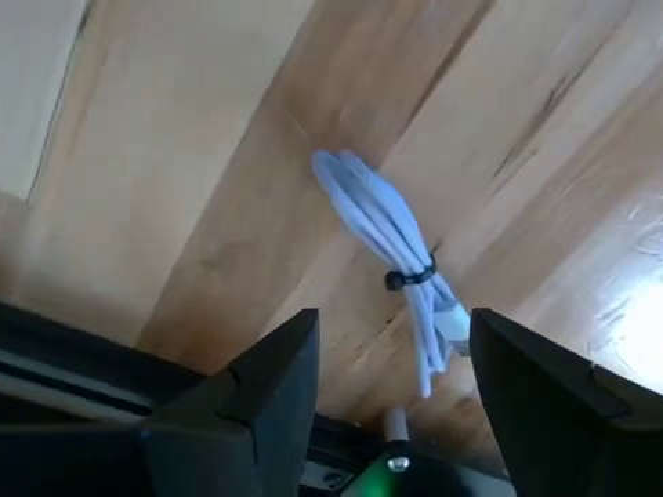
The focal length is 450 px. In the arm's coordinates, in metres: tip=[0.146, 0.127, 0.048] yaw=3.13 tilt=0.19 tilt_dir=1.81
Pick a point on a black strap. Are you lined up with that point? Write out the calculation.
Black strap: at (398, 280)
Going straight down, the gripper lands at: (386, 237)
Error right in the picture ≈ 0.005 m
Error up in the picture ≈ -0.023 m
Picture right, in the arm's axes = (cos(yaw), sin(yaw)) = (cos(3.13), sin(3.13)) = (-1.000, 0.012)
Picture up, in the arm's axes = (-sin(yaw), cos(yaw)) = (-0.012, -1.000)
Move = error right × picture right + error up × picture up = 0.005 × (-1.000, 0.012) + (-0.023) × (-0.012, -1.000) = (-0.005, 0.023) m
New position = tip + move = (0.146, 0.127) + (-0.005, 0.023) = (0.141, 0.150) m
Length of the move = √((-0.005)² + 0.023²) = 0.024 m
Lined up (within 0.02 m)? 0.024 ≥ 0.02, so no
